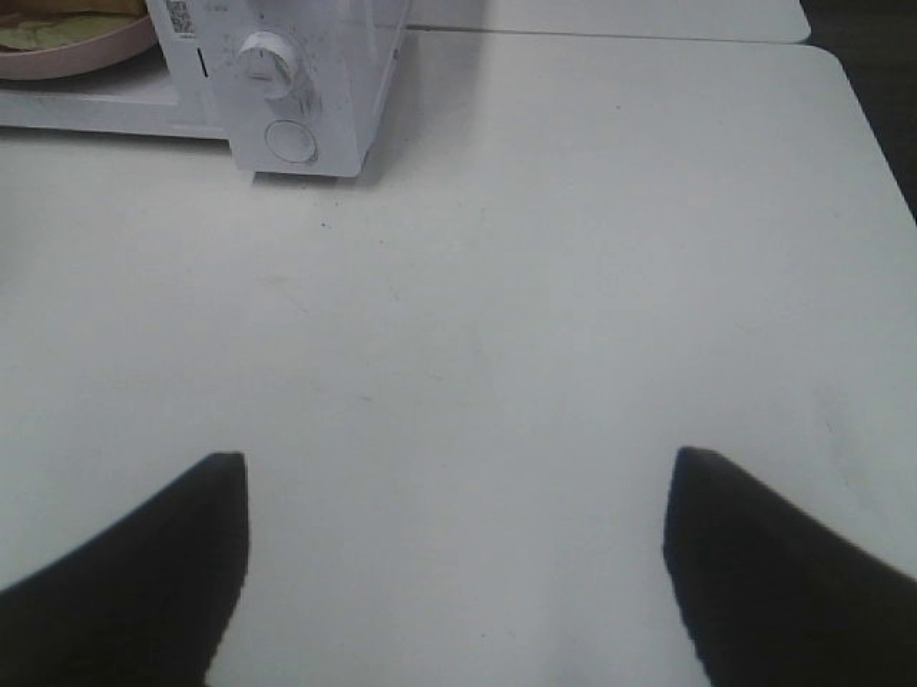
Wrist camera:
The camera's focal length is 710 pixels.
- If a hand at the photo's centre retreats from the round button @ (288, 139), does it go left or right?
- right
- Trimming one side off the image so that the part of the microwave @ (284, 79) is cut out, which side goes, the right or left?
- left
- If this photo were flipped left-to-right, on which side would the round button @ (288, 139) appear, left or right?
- right
